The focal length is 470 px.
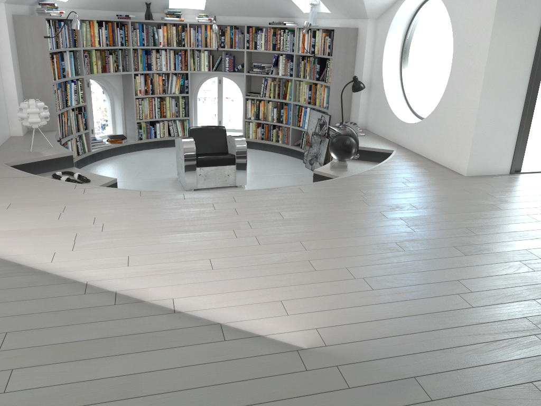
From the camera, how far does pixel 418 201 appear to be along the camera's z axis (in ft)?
12.8

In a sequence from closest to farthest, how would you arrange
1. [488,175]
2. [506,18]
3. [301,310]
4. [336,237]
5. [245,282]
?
[301,310] < [245,282] < [336,237] < [506,18] < [488,175]

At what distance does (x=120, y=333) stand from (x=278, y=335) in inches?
28.1

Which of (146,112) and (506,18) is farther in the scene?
(146,112)

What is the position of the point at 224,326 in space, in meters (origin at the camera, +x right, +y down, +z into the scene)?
(-0.21, 0.65, 2.19)

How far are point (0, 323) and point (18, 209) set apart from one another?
1494 millimetres

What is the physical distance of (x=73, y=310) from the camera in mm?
2272

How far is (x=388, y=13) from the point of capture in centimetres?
594

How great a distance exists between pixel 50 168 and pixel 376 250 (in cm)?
355

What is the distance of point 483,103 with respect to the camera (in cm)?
443

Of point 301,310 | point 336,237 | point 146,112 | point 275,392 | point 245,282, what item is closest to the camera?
point 275,392

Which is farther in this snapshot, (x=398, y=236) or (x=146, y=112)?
(x=146, y=112)

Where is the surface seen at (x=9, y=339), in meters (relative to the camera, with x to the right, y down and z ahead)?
(-1.14, 0.66, 2.05)

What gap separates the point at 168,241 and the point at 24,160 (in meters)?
2.49

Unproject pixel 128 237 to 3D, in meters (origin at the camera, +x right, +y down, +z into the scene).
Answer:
(-0.93, 0.32, 3.07)

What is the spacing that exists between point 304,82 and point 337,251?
4.81 meters

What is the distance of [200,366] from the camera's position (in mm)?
1936

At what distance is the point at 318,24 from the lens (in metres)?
7.25

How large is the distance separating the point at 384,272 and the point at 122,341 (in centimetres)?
149

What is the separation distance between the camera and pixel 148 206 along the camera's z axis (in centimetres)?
358

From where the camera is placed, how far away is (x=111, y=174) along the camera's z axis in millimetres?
6553

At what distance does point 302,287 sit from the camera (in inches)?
100

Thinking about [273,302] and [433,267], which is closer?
[273,302]
